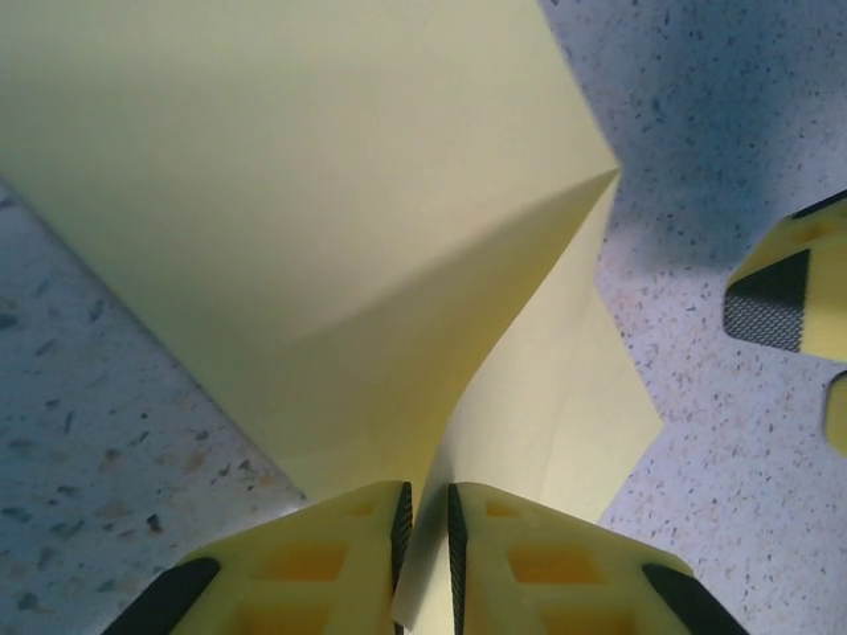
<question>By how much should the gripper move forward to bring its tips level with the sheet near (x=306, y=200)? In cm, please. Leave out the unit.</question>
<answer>3.4</answer>
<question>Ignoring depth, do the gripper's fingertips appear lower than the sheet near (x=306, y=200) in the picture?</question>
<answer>yes</answer>
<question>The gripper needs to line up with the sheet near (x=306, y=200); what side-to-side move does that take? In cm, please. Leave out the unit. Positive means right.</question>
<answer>-2.5</answer>
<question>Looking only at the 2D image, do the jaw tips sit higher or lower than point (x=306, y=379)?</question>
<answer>lower</answer>
